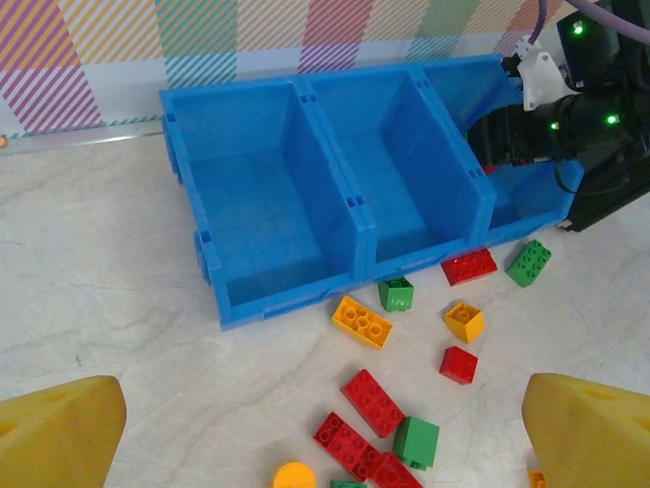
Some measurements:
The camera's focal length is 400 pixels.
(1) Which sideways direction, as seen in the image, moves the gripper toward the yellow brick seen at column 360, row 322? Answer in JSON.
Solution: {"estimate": "right"}
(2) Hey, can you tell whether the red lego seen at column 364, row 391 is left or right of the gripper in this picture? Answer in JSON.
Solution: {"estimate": "right"}
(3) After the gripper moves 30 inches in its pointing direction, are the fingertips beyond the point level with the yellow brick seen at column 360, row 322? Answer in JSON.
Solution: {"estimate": true}
